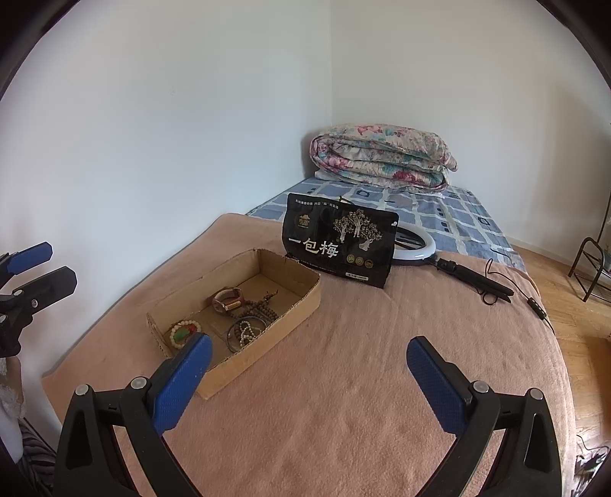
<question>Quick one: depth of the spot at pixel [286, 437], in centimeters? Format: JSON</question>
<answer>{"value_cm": 22.4}</answer>
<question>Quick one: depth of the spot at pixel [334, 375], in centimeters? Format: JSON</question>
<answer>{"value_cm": 29.9}</answer>
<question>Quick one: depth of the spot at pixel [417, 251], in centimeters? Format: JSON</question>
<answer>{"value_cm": 50.8}</answer>
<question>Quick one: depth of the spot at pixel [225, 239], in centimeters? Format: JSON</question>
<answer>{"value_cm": 61.6}</answer>
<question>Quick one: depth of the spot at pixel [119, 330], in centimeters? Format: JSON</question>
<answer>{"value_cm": 34.0}</answer>
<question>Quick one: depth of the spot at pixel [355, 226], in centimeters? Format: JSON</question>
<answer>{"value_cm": 43.8}</answer>
